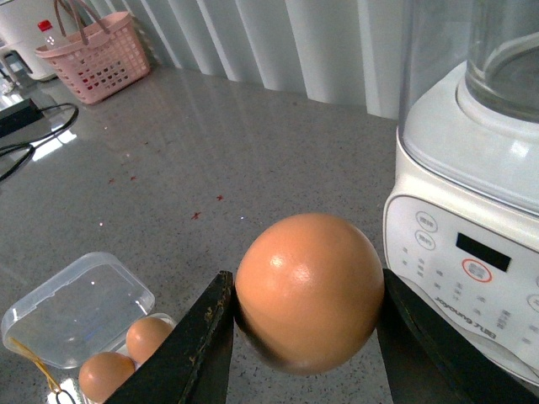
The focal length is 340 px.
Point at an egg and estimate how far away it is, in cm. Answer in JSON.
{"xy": [309, 278], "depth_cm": 8.2}
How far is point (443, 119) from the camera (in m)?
0.219
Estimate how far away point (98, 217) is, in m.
0.567
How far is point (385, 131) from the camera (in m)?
0.517
